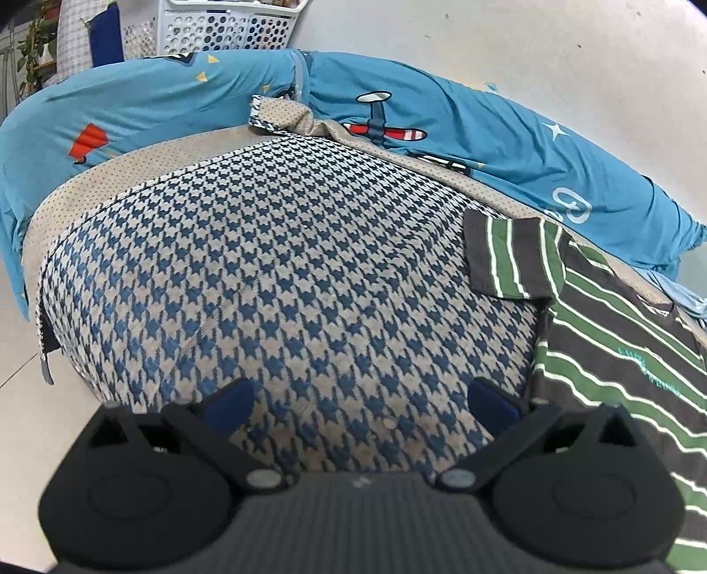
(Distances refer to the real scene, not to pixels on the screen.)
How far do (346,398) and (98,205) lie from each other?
35.3 centimetres

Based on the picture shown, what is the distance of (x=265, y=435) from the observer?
0.609 feet

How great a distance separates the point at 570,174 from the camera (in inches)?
17.15

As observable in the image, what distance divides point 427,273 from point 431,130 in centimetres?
34.1

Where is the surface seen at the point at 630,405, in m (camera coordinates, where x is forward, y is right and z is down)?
(0.239, 0.278, 0.106)

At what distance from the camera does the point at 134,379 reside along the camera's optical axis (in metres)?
0.196

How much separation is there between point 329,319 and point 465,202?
32.9cm

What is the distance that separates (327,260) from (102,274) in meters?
0.223

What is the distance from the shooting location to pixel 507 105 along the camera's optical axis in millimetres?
452

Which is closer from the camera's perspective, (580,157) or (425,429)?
(425,429)

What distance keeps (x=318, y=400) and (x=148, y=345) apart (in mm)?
136

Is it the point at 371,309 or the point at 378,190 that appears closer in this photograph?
the point at 371,309

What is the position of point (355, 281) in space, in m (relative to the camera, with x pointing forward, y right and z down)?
(0.302, -0.005, -0.019)

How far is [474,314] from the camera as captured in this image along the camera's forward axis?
0.999 feet

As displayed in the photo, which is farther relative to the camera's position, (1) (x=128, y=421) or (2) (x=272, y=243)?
(2) (x=272, y=243)

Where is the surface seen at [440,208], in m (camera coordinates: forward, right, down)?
(0.430, 0.110, -0.131)

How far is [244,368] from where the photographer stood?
212mm

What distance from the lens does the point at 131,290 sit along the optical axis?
0.761 feet

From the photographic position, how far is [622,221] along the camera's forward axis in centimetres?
41.2

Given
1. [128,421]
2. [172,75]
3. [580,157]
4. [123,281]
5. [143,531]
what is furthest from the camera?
[580,157]

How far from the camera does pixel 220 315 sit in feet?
0.774

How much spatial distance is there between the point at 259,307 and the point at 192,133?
0.383 meters

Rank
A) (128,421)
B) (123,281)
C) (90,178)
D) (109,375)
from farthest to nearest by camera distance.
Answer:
1. (90,178)
2. (123,281)
3. (109,375)
4. (128,421)
